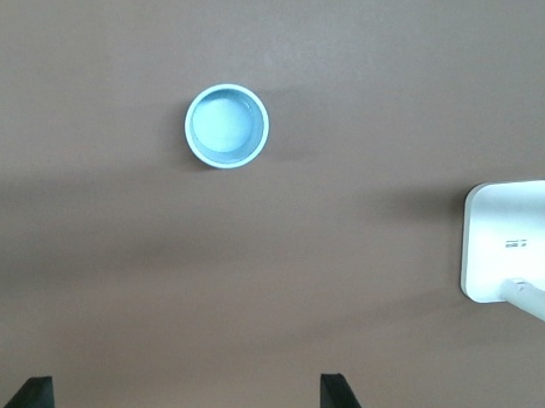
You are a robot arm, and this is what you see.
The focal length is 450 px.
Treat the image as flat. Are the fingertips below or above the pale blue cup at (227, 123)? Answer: In the image, the fingertips are below the pale blue cup at (227, 123).
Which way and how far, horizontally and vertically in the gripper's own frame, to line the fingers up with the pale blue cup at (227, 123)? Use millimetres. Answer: Shift 27 mm to the right and 133 mm up.
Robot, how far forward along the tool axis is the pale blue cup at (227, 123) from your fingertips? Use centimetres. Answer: Close to 42.8 cm.
